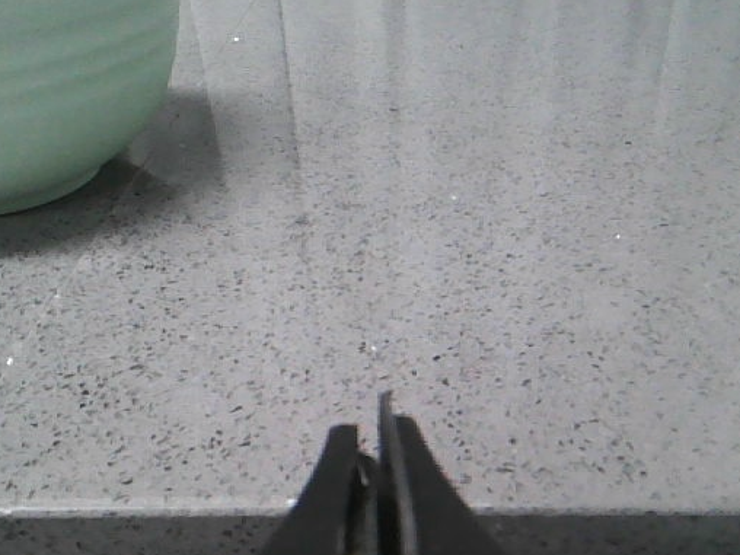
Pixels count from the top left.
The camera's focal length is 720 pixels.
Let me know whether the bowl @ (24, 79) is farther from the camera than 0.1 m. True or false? true
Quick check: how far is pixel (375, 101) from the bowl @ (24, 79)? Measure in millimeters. I'd say 213 mm.
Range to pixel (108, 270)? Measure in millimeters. Maybe 271 mm.
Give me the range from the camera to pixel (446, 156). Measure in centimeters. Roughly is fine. It's 35 cm away.
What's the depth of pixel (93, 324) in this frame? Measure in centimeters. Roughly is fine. 24 cm from the camera.
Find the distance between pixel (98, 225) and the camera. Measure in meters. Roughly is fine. It's 0.30 m away.
